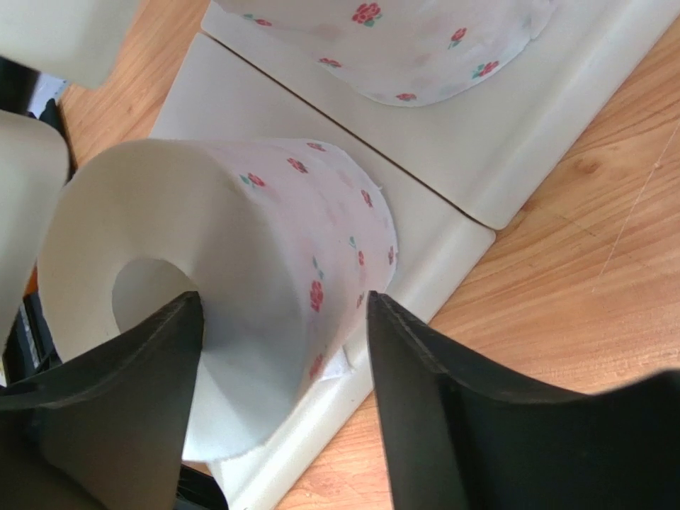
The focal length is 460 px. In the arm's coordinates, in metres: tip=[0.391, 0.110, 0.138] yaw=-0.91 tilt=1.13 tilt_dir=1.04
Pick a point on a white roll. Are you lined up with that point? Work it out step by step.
White roll: pixel (263, 213)
Going straight down, the gripper lands at: (282, 305)
Gap right in the image ≈ 0.011 m, after correcting for the viewing angle (in raw pixels, the point is left of the landing spot)
Gap up in the image ≈ 0.026 m
Image right, in the arm's axes = (cos(yaw), sin(yaw)) = (cos(-0.91), sin(-0.91)) = (0.614, -0.790)
Image up, in the arm's axes = (-sin(yaw), cos(yaw)) = (0.790, 0.614)
Move = gap right * image right + gap up * image up = 0.011 * (0.614, -0.790) + 0.026 * (0.790, 0.614) = (0.027, 0.007) m
New position = tip + move = (0.391, 0.110) + (0.027, 0.007) = (0.418, 0.117) m
Length of the move = sqrt(0.027^2 + 0.007^2) = 0.028 m
Lined up (within 0.02 m)? 0.028 >= 0.02, so no
